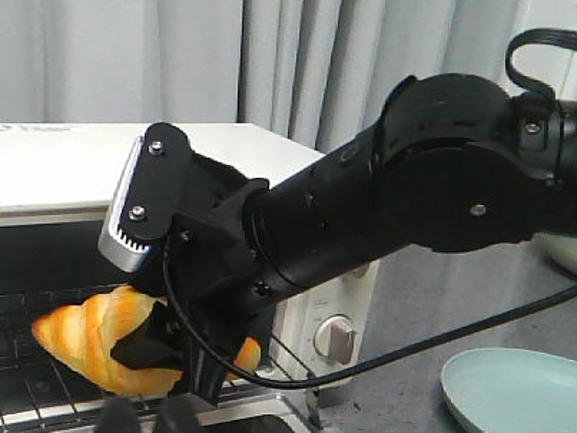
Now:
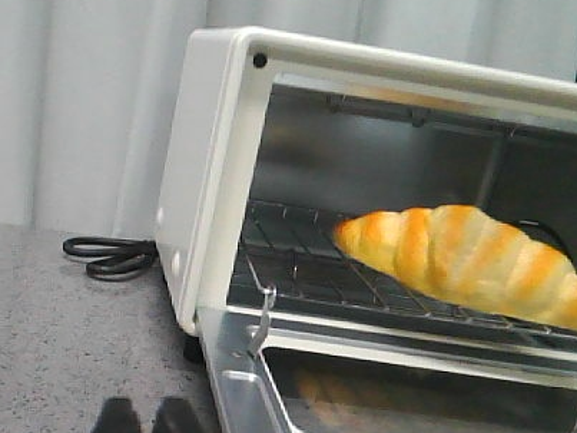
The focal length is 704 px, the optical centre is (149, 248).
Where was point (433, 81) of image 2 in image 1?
[86, 211]
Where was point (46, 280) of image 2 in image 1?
out of view
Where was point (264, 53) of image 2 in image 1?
out of view
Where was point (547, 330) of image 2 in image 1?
hidden
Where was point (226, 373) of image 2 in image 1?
out of view
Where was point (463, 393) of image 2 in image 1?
out of view
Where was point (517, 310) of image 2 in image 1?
hidden
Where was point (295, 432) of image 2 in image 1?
out of view
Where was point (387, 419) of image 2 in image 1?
out of view
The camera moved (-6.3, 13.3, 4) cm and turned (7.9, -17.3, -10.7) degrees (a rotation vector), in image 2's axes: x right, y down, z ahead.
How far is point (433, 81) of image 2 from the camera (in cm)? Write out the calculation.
Match in image 1: (86, 211)
Lens distortion: small
With the camera's turn undone = (86, 211) rotated by (-7.9, 17.3, 10.7) degrees = (299, 318)
Disparity in y = 318 - 81 = 237 px
Pixels from centre = 318 - 248 = 70 px
Depth = (focal length * move down - pixels from centre * move ahead) / disparity = (704 * 13.3 - 70 * 4) / 237 = (9363.2 - 280) / 237 = 9083.2 / 237 = 38.3 cm
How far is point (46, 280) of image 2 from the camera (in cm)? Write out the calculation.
Match in image 1: out of view, so can't triangulate
Estimated depth ≈ 54.7 cm
